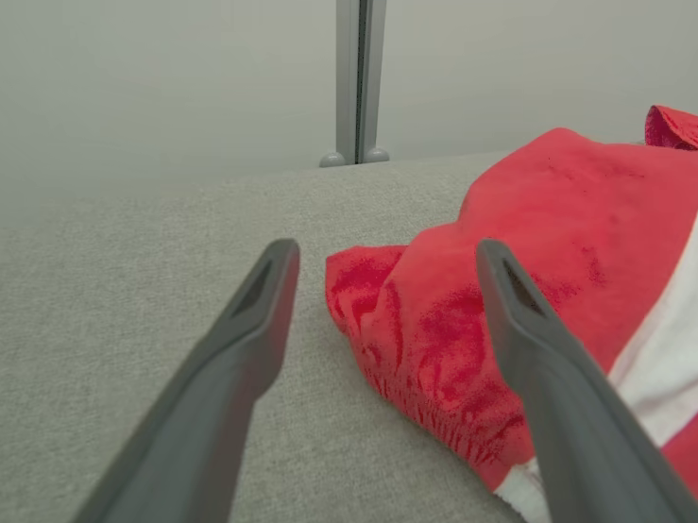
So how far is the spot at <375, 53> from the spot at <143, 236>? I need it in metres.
The distance is about 0.441 metres.
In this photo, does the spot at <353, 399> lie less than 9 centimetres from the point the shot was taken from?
Nope
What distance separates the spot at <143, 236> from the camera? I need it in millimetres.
Around 302 millimetres.
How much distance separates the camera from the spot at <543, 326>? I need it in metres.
Its depth is about 0.077 metres.
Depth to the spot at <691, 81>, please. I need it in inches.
29.2 inches, roughly.
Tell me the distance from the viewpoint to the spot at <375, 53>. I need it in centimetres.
Looks like 61.2 centimetres.
